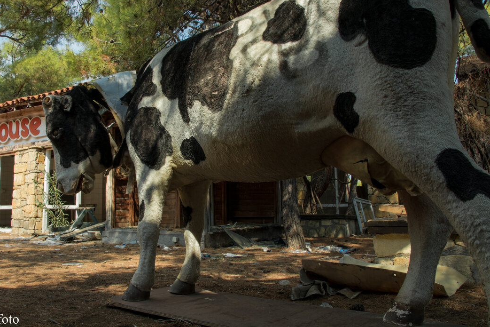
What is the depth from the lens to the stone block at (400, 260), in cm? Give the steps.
Opposite edges: (392, 259), (409, 259)
True size across the line of sight ≈ 19.2 cm
Size in the image = 409 − 392 = 17 px
Focal length ≈ 390 px
Depth = focal length × true size / size in the image = 390 × 19.2 / 17 = 440.5 cm
